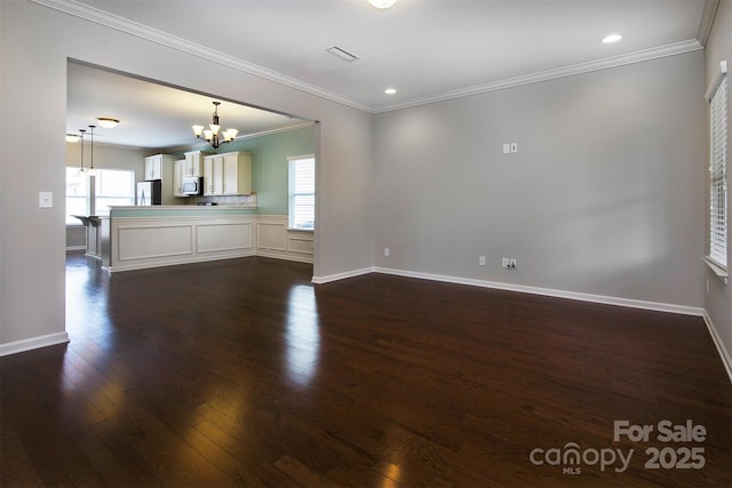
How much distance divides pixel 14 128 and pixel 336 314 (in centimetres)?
295

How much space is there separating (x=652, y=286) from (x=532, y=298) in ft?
3.91

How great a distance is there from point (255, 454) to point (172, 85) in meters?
3.47

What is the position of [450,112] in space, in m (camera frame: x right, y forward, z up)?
(1.22, 5.34, 1.91)

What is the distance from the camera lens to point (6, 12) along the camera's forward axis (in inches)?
103

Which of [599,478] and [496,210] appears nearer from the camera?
[599,478]

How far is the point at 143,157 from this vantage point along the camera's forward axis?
33.9ft

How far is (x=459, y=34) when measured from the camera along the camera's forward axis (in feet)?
11.5

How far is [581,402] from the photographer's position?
2064mm

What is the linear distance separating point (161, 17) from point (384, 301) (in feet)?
11.5

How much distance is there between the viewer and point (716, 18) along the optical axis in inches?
116

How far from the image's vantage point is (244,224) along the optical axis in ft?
26.9

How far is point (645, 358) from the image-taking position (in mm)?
2689

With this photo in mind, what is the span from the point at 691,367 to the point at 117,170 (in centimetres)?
1182

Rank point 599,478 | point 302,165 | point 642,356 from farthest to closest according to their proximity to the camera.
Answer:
point 302,165 → point 642,356 → point 599,478

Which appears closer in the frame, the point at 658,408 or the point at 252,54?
the point at 658,408

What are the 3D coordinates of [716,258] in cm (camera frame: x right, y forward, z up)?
(289, 303, -12)

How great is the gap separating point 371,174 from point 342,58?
233 centimetres

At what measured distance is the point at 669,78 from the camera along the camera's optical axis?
12.4ft

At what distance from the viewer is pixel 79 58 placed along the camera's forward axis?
2.99 meters

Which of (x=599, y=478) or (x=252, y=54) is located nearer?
(x=599, y=478)

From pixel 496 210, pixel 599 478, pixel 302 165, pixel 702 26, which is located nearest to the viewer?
pixel 599 478

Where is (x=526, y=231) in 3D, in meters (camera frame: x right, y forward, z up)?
(2.07, 4.75, 0.16)
